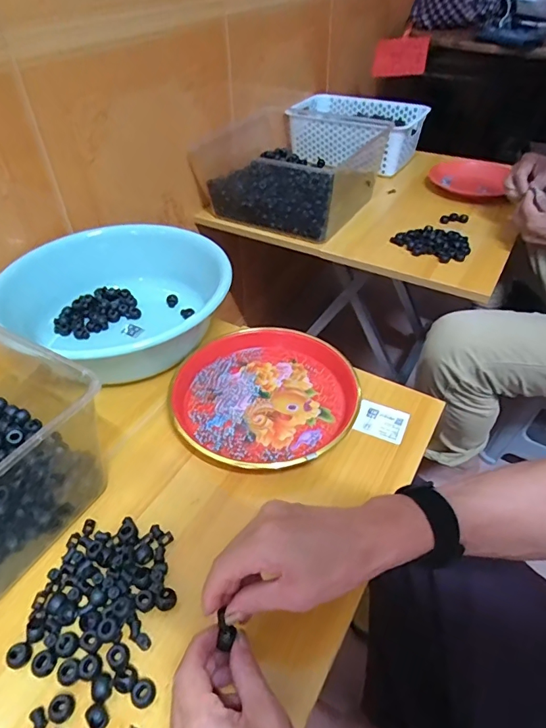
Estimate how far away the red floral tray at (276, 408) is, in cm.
55.5
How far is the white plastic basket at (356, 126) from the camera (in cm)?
113.0
